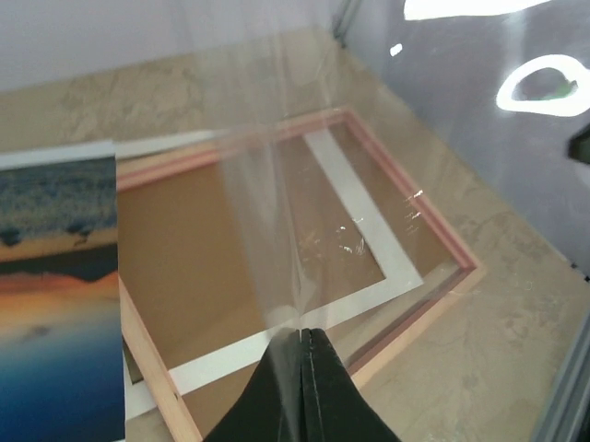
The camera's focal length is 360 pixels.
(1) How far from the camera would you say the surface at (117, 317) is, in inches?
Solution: Around 13.3 in
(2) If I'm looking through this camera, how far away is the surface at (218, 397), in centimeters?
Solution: Around 33.1 cm
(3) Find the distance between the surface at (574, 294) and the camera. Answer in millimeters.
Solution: Around 567 mm
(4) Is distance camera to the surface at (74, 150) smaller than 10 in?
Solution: No
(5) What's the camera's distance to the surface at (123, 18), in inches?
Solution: Around 17.8 in
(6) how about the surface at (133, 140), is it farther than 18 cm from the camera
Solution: Yes
